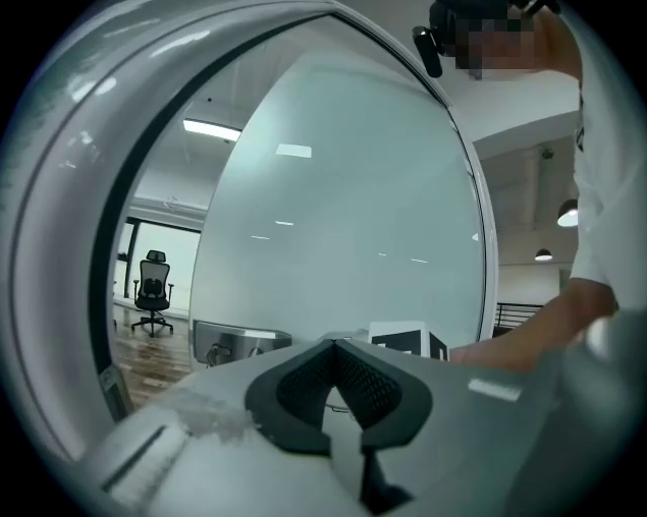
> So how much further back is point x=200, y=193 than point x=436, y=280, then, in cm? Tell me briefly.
Point x=200, y=193 is farther by 223 cm.
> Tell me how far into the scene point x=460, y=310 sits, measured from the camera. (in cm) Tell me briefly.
Close to 30 cm.
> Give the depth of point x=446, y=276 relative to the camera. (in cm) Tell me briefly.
Depth: 30 cm.
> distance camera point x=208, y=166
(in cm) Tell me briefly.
Around 258 cm.
